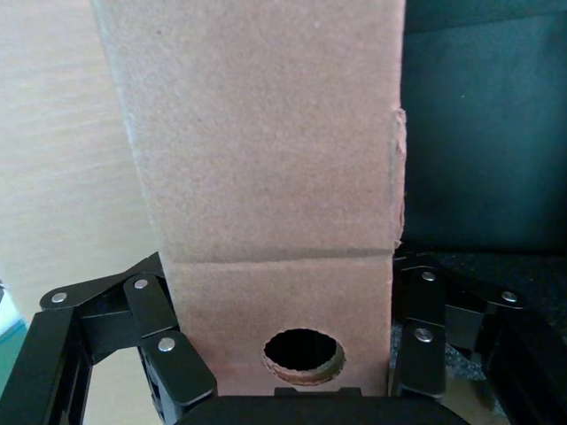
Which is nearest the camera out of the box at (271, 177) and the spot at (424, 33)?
The box at (271, 177).
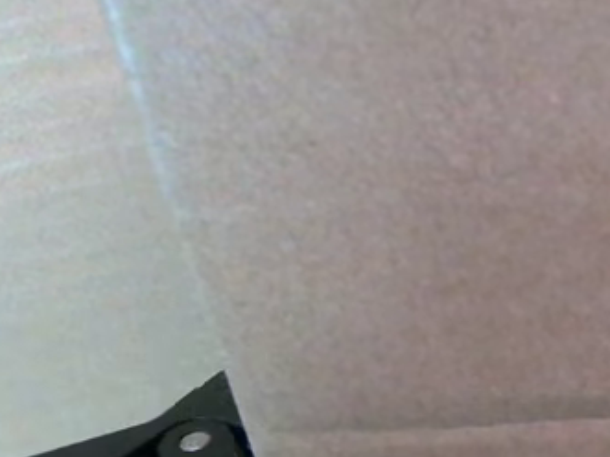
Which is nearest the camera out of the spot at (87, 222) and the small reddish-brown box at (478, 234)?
The small reddish-brown box at (478, 234).
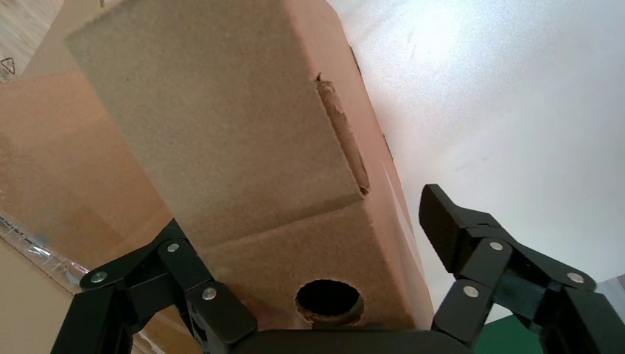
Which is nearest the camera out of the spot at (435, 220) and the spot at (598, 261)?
The spot at (435, 220).
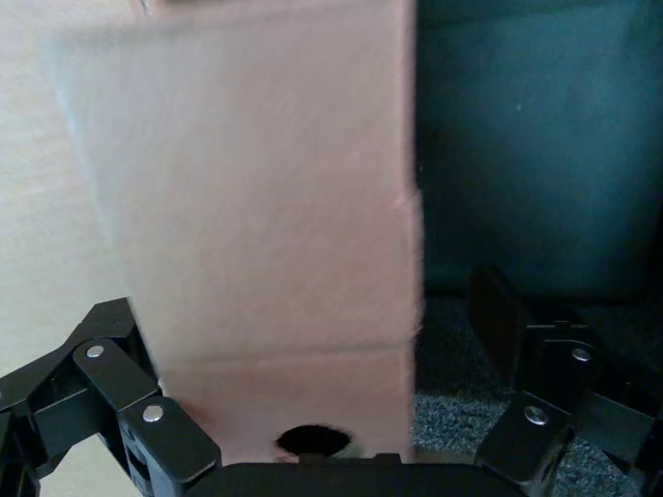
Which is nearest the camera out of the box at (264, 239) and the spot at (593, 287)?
The box at (264, 239).
